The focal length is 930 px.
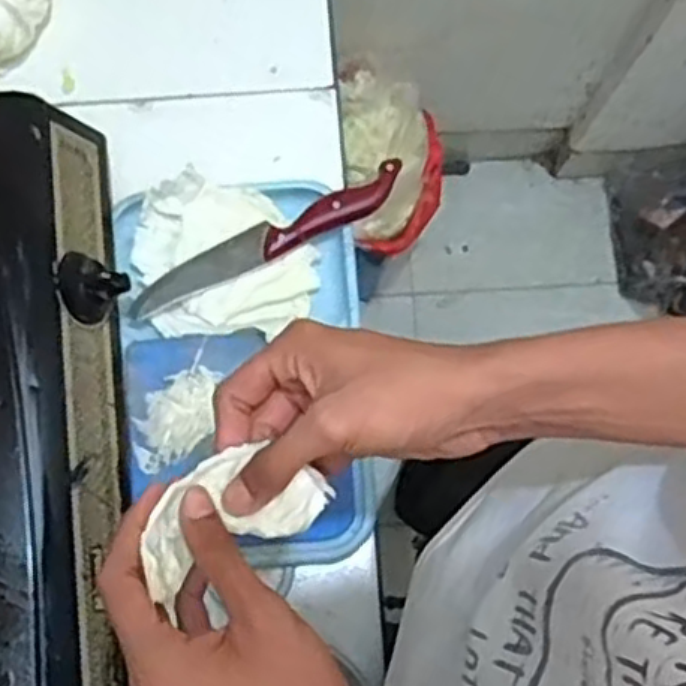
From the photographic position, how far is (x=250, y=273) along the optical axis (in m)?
0.740

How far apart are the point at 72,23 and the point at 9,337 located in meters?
0.332

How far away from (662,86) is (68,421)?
3.529 feet

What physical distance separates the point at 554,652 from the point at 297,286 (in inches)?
16.15

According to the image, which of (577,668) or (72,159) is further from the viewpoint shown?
(72,159)

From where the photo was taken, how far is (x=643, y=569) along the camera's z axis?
0.401 m

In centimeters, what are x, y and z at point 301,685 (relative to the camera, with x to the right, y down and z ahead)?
(-1.8, 14.5, 38.1)

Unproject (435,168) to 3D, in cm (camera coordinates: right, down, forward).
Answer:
(12.3, -23.6, 131.3)

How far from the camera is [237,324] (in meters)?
0.747

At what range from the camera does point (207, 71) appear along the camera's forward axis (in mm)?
824

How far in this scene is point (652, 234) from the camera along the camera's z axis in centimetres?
168.4

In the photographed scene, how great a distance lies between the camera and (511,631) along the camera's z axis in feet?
1.504

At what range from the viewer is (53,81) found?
0.815m

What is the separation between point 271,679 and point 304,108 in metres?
0.551

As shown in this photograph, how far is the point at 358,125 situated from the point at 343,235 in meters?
0.530

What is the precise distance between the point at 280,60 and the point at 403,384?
1.644 ft

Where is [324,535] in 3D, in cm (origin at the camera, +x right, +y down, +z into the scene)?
(-1.6, 15.0, 70.9)

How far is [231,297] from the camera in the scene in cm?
73.9

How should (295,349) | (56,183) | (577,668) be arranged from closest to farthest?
1. (577,668)
2. (295,349)
3. (56,183)

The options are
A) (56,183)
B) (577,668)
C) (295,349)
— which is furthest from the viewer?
(56,183)

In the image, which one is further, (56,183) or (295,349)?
(56,183)

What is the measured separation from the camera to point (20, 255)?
2.133 ft

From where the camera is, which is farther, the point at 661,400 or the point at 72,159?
the point at 72,159
